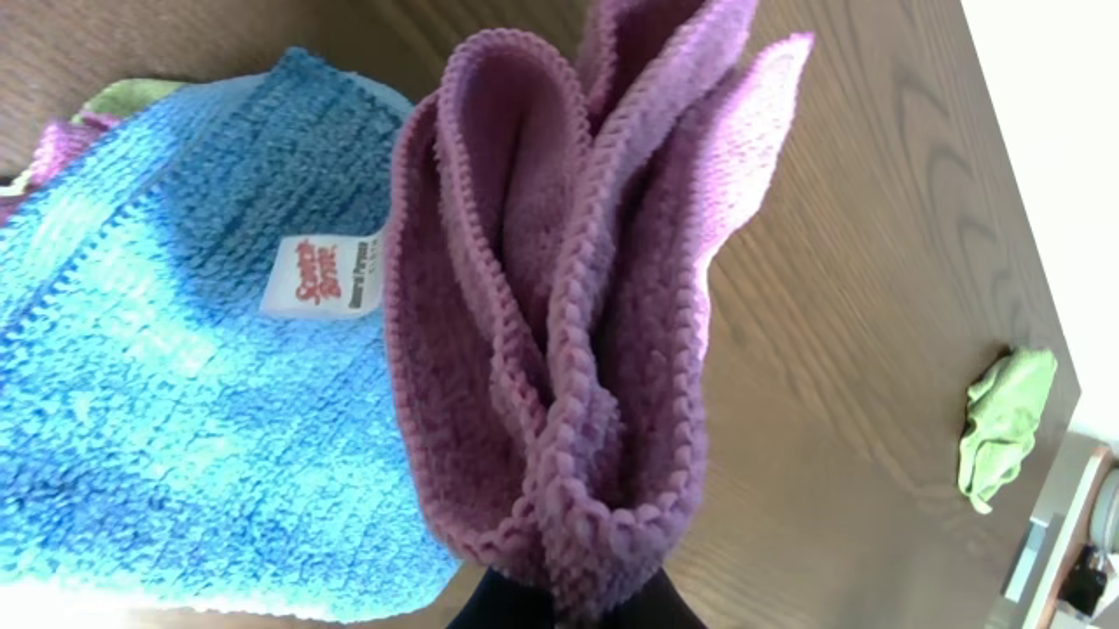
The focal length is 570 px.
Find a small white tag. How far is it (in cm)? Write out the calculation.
Position in the image: (327, 269)
Opposite edges: (321, 235), (321, 317)
Size in the image = 317 - 235 = 82 px
True size ≈ 2.2 cm
Depth = focal length × true size / size in the image = 570 × 2.2 / 82 = 15.3 cm
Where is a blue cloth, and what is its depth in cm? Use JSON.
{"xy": [207, 490], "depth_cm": 15.7}
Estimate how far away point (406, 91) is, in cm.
22.5
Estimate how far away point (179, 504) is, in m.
0.15
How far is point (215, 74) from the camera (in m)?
0.19
